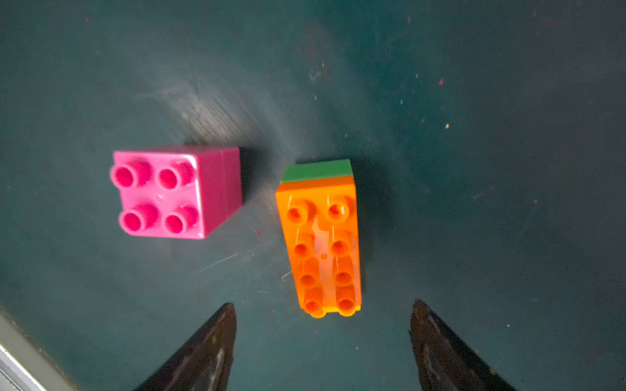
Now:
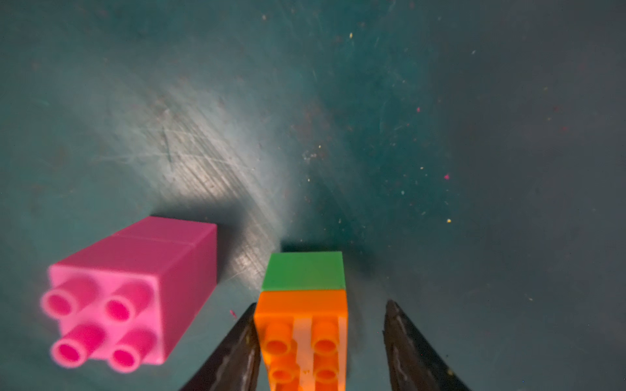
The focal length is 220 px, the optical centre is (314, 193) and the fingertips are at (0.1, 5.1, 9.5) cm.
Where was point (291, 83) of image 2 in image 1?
[294, 9]
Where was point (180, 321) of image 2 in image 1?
[214, 214]
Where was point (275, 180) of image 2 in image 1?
[286, 100]
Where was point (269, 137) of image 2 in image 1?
[278, 61]
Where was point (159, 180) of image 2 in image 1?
[189, 111]
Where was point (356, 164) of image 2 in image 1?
[357, 78]
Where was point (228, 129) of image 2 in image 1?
[243, 58]
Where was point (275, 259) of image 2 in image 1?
[290, 167]
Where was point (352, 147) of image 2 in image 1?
[352, 62]
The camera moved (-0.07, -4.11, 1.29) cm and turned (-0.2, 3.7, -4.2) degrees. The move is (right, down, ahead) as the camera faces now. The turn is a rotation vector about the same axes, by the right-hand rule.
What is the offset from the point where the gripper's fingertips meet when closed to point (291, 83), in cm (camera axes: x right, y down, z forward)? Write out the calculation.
In image 1: (294, 9)
Lens distortion: small, but non-square pixels can throw off triangulation
Estimated depth ≈ 9.2 cm
Right of the camera ≈ -1.0 cm
Down from the camera ≈ -4.3 cm
Offset = (right, down, depth) − fingertips = (-1.0, -4.3, 9.2) − (0.1, 5.1, 9.5) = (-1.1, -9.4, -0.3) cm
Between the fingers? no
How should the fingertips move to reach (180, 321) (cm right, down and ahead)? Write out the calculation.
In image 1: (214, 214)
Lens distortion: small
Without the rotation = (214, 214) rotated by (0.2, -3.7, 4.2) degrees = (195, 206)
Disparity in y = 206 − 321 = -115 px
Pixels from centre = 206 − 193 = 13 px
Depth = (focal length × move down − pixels from centre × move ahead) / disparity = (220 × (-4.11) − 13 × 1.29) / (-115) = (-904.2 − 16.77) / (-115) = -920.97 / (-115) = 8.0 cm
Right of the camera ≈ -4.9 cm
Down from the camera ≈ 4.4 cm
Offset = (right, down, depth) − fingertips = (-4.9, 4.4, 8.0) − (0.1, 5.1, 9.5) = (-5.0, -0.7, -1.5) cm
Between the fingers? maybe
